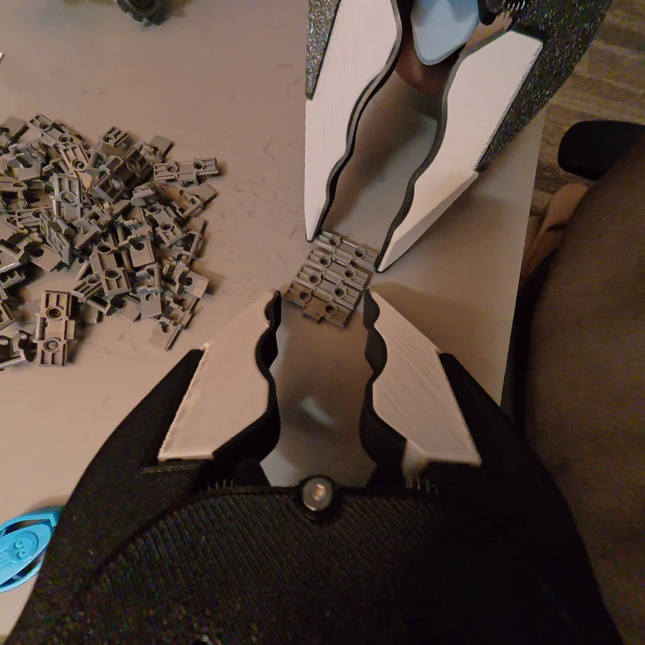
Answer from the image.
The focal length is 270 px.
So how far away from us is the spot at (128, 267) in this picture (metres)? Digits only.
0.143
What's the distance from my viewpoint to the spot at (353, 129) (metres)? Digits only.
0.120
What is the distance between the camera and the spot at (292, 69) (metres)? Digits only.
0.201
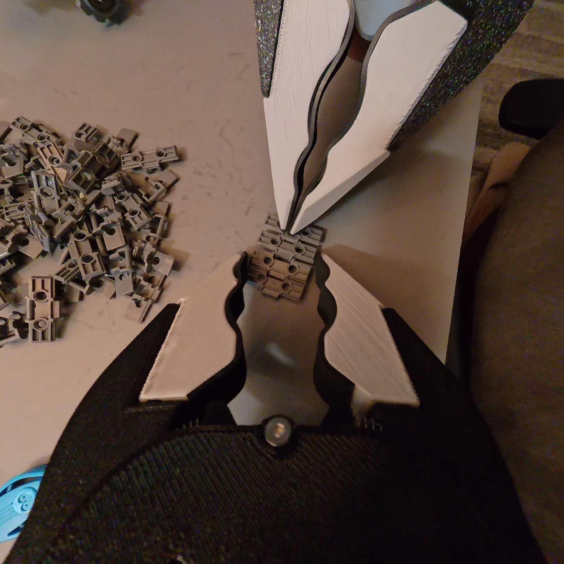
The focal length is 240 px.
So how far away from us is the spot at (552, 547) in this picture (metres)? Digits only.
0.113
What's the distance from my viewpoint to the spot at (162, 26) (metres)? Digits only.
0.196
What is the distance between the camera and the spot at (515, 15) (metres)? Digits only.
0.075
